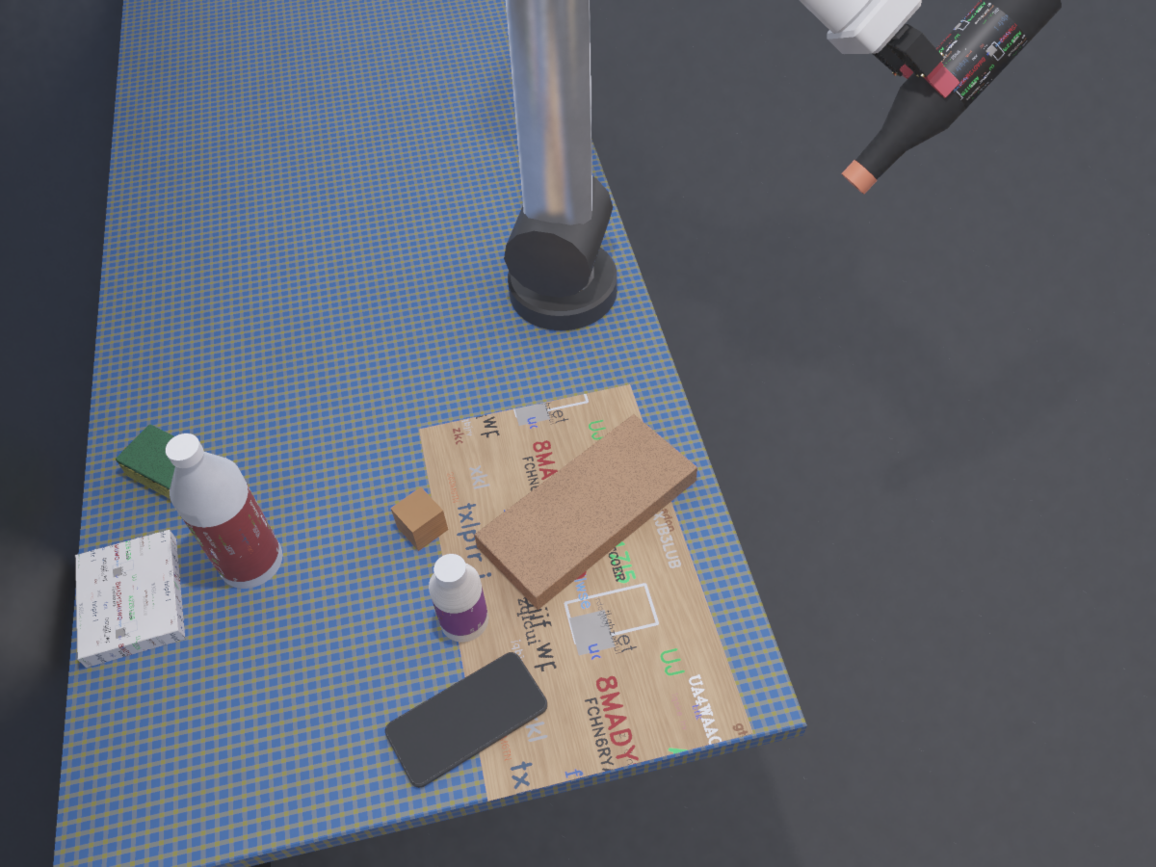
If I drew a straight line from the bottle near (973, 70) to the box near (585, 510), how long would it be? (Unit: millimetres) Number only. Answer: 566
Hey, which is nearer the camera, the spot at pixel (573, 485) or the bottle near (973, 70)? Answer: bottle near (973, 70)
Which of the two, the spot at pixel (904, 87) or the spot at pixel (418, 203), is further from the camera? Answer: spot at pixel (418, 203)
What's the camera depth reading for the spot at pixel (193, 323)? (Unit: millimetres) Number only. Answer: 1307
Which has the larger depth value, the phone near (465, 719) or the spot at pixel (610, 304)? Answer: spot at pixel (610, 304)
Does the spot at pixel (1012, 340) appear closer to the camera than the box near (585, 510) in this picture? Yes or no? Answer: no
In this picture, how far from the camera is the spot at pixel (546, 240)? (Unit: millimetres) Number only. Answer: 1167
